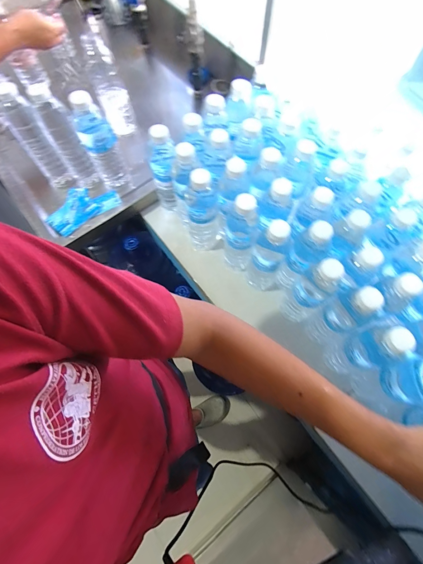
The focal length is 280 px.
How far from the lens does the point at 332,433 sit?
303 mm

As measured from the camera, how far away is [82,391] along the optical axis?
225 mm

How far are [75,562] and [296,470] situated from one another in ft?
3.781

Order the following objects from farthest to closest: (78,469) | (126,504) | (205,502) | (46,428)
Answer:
(205,502) > (126,504) > (78,469) > (46,428)

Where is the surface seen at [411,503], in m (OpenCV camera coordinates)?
(0.306, 0.340, 0.430)

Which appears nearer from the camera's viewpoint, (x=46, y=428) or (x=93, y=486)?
(x=46, y=428)

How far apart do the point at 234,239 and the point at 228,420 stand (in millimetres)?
1035

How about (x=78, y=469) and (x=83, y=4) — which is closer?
(x=78, y=469)

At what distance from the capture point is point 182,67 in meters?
0.913

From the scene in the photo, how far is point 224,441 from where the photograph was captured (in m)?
1.200

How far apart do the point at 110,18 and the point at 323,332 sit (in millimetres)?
1054

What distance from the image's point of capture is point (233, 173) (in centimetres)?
46.1

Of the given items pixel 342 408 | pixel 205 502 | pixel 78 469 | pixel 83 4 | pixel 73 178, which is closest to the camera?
pixel 78 469

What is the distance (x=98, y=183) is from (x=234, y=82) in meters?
0.364

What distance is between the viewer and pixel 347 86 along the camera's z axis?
0.552 metres

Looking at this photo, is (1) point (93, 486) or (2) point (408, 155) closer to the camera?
(1) point (93, 486)

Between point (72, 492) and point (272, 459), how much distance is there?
1.193m

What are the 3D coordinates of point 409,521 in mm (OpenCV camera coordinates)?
(302, 366, 429)

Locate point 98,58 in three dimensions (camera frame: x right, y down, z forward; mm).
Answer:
(-227, -447, 562)

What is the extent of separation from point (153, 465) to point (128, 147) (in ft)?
2.202

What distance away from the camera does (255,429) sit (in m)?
1.233

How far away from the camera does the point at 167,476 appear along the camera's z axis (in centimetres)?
35.6

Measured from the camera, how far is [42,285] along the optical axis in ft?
0.593
